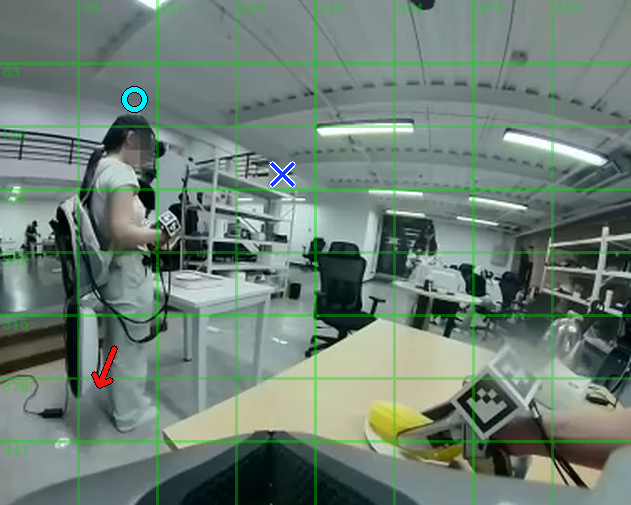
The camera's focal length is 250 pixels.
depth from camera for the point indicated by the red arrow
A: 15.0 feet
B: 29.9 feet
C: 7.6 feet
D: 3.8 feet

D: 3.8 feet

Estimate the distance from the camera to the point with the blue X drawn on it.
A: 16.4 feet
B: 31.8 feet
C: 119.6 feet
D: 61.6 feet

A: 16.4 feet

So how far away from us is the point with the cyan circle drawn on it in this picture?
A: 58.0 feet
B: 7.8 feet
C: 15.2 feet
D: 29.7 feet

B: 7.8 feet

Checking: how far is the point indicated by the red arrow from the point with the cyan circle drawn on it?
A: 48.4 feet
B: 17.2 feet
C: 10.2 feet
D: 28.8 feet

C: 10.2 feet

